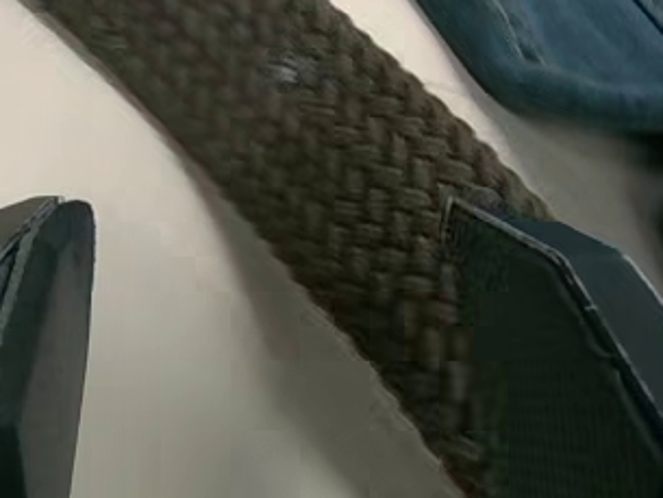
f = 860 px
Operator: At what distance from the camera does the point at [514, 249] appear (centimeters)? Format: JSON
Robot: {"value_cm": 8.4}
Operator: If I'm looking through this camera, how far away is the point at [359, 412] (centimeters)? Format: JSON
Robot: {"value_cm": 12.0}
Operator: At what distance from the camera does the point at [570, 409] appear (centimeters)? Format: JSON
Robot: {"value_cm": 7.3}
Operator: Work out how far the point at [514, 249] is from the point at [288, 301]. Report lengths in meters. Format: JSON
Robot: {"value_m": 0.048}
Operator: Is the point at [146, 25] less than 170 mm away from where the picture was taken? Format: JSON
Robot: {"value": true}
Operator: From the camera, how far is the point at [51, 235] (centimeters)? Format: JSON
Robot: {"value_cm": 7.7}
